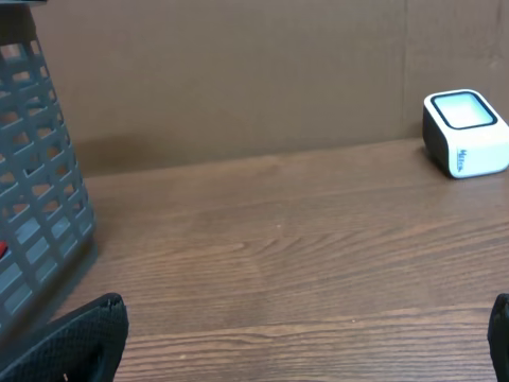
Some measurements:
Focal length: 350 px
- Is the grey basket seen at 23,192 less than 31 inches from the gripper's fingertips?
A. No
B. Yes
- B
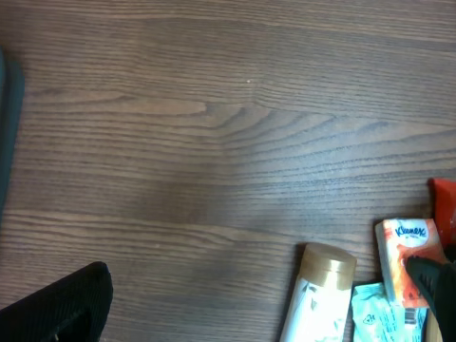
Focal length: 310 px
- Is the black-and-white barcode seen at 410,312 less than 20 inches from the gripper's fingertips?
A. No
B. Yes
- B
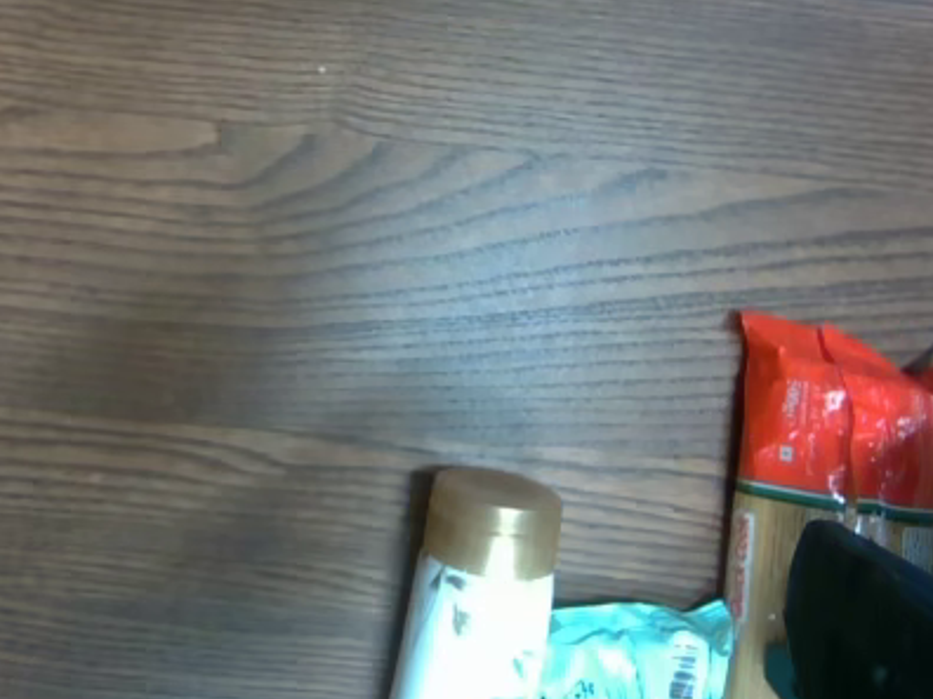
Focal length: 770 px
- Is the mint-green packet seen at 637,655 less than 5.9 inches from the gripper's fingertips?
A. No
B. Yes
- A
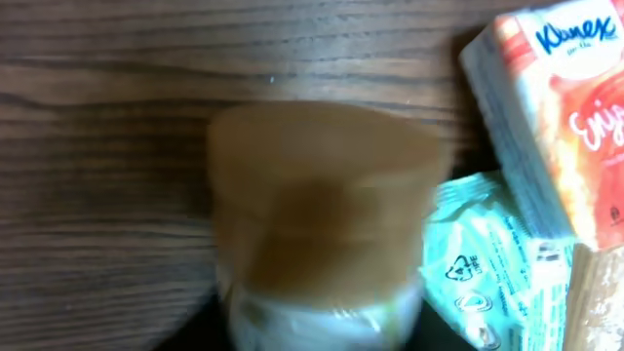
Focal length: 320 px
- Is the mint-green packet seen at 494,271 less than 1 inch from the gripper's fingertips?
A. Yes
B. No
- B
